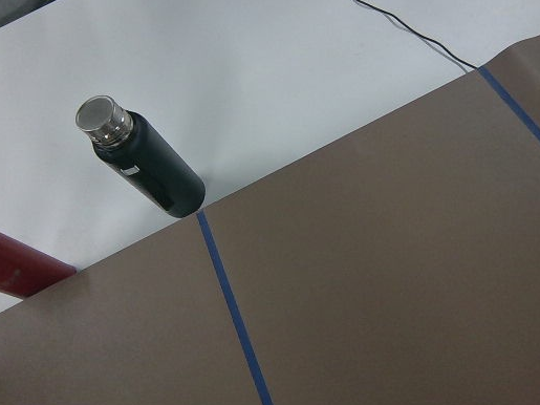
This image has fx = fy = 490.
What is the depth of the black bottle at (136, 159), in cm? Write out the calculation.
Actual size: about 6.6 cm
Opposite edges: (121, 175), (160, 136)
Size in pixels = sqrt((160 - 121)^2 + (175 - 136)^2) = 55 px
Distance from the camera = focal length * actual size / size in pixels = 490 * 6.6 / 55 = 58.8 cm
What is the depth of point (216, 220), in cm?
58.8
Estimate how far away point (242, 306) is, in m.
0.53
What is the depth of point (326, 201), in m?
0.57
